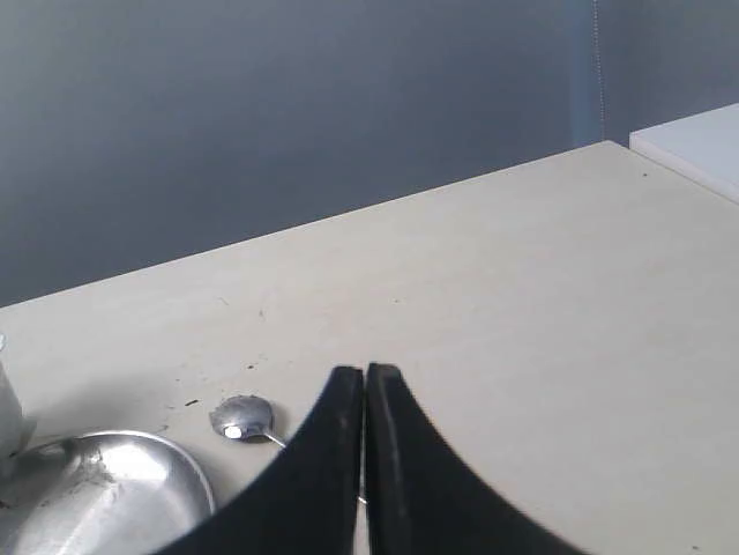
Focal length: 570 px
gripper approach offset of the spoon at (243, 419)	24.4 centimeters
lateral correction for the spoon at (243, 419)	left: 8.7 centimeters
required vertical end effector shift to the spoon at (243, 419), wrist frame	down: 18.3 centimeters
